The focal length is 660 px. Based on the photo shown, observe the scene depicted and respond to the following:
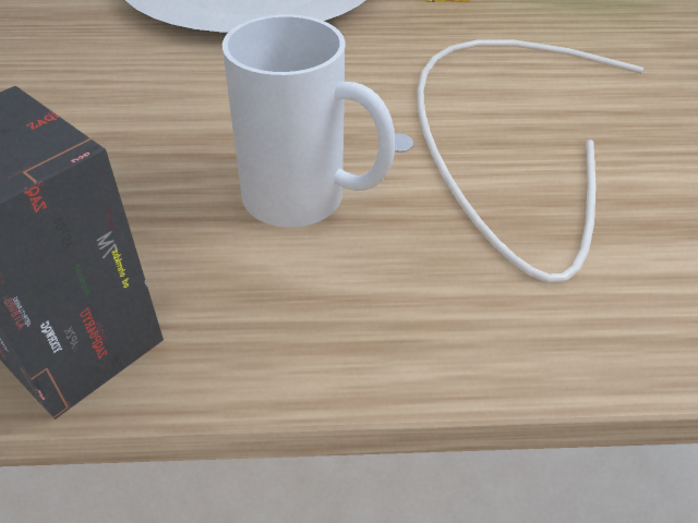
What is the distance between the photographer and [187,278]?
396 millimetres

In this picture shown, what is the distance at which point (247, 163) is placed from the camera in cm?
40.4

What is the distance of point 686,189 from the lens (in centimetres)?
46.3

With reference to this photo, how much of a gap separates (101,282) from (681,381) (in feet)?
0.982

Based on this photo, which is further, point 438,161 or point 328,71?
point 438,161

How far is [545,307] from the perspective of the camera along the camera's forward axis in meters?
0.385

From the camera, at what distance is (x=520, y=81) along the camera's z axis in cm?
55.8

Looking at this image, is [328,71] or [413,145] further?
[413,145]

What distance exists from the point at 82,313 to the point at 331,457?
0.787 metres

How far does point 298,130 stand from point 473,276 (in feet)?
0.448

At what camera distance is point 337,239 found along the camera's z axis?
0.421 metres

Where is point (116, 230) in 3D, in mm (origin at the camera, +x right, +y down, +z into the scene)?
(-105, -14, 296)

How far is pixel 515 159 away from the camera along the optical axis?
1.583 feet

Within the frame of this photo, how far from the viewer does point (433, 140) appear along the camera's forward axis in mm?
489

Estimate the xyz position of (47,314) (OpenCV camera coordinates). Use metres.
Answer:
(-0.133, 0.023, 0.289)

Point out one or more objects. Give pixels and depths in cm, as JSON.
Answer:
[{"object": "box", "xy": [28, 241], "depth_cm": 26.3}, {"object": "mug", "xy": [296, 119], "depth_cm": 36.9}]

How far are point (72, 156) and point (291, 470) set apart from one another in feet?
2.745

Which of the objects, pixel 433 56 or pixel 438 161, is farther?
pixel 433 56
